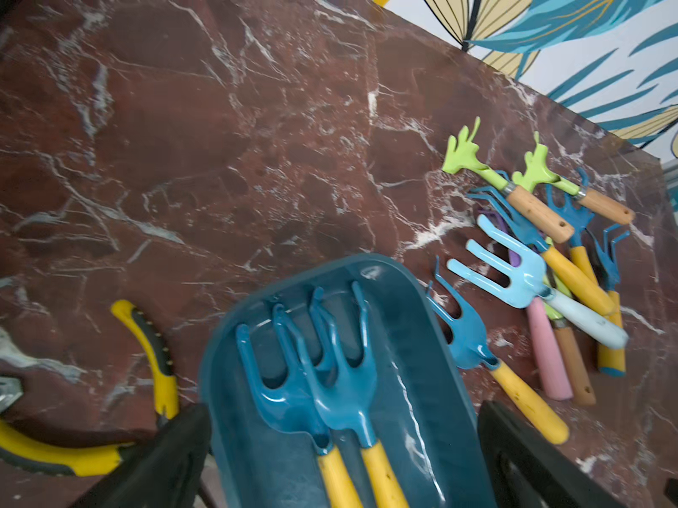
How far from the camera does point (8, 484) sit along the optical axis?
171mm

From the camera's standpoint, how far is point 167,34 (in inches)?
10.81

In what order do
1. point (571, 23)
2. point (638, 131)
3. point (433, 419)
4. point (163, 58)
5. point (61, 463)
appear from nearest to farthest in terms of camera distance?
point (61, 463)
point (433, 419)
point (163, 58)
point (571, 23)
point (638, 131)

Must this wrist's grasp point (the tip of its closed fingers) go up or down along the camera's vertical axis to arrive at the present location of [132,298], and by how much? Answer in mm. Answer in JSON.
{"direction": "up", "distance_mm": 19}

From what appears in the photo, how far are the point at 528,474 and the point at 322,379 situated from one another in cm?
17.3

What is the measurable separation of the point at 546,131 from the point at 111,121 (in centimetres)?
57.4

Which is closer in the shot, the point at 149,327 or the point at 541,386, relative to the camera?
the point at 149,327

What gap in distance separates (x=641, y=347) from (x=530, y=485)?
513 millimetres

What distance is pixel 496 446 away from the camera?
85 millimetres

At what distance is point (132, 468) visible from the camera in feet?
0.219

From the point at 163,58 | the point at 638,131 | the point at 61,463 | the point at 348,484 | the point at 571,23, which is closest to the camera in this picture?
the point at 61,463

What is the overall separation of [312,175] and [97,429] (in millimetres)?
246

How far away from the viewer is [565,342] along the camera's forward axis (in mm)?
328

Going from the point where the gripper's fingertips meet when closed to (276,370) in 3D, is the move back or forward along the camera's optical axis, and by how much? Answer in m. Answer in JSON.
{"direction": "forward", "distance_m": 0.133}

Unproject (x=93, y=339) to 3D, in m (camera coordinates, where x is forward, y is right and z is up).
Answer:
(0.199, -0.169, -0.055)

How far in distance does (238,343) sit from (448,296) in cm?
21.8

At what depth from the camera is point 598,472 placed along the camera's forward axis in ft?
1.054

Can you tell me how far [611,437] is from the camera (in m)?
0.341

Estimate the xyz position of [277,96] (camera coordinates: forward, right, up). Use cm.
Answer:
(29.9, -6.4, 15.4)

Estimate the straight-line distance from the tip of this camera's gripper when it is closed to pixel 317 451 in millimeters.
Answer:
148

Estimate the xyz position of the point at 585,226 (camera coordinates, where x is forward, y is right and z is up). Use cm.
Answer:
(40.8, 35.8, 3.7)

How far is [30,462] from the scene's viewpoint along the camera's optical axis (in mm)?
165

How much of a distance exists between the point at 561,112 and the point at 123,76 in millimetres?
627

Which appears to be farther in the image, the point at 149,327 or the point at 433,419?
the point at 433,419

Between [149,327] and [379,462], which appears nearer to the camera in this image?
[149,327]

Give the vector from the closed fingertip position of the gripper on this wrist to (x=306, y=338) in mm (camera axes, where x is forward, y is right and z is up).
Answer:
(147, -29, -17)

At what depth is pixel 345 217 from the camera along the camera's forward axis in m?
0.291
